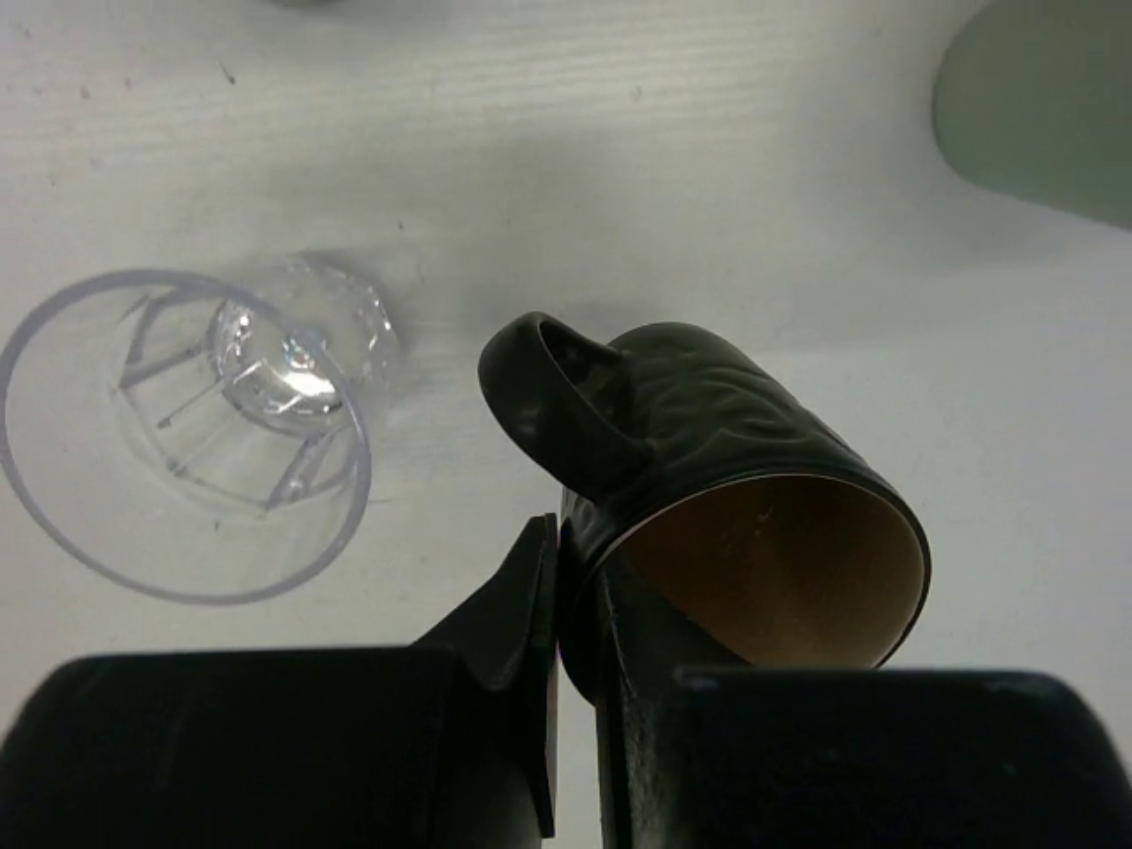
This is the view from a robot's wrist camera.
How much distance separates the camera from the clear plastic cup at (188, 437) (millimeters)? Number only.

247

